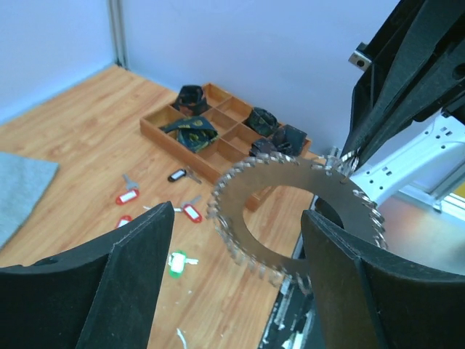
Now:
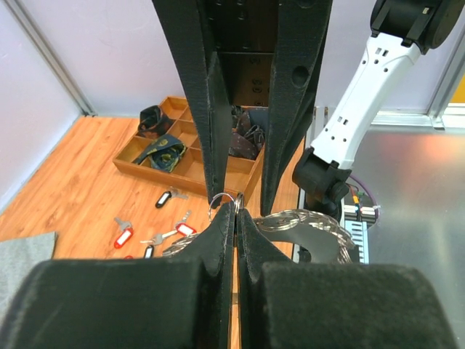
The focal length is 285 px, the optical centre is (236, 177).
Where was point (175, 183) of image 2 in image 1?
[194, 165]
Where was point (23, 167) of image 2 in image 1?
[42, 88]
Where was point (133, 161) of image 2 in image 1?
[158, 127]
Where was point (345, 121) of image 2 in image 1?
[388, 173]
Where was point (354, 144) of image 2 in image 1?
[385, 194]
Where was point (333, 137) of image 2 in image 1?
[371, 181]
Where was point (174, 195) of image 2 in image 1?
[189, 175]
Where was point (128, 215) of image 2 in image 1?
[137, 177]
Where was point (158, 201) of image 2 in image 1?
[171, 175]
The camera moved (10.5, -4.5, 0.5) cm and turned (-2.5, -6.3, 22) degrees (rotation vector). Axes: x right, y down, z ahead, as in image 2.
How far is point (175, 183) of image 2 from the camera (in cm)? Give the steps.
Same point in image 1: (194, 165)
Lens distortion: small
With the camera's turn undone = (194, 165) rotated by (2.5, 6.3, -22) degrees = (221, 164)
Shift in x = 221 − 175 = 46 px
Pixels from centre = 221 − 236 = -15 px
Depth = (focal length × move right − pixels from centre × move ahead) / shift = (285 × 10.5 − (-15) × 0.5) / 46 = (2992.5 − (-7.5)) / 46 = 3000 / 46 = 65.2 cm
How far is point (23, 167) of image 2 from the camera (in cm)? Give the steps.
Same point in image 1: (42, 88)
Lens distortion: small
With the camera's turn undone = (42, 88) rotated by (2.5, 6.3, -22) degrees = (63, 150)
Shift in x = 63 − 23 = 40 px
Pixels from centre = 63 − 236 = -173 px
Depth = (focal length × move right − pixels from centre × move ahead) / shift = (285 × 10.5 − (-173) × 0.5) / 40 = (2992.5 − (-86.5)) / 40 = 3079 / 40 = 77.0 cm
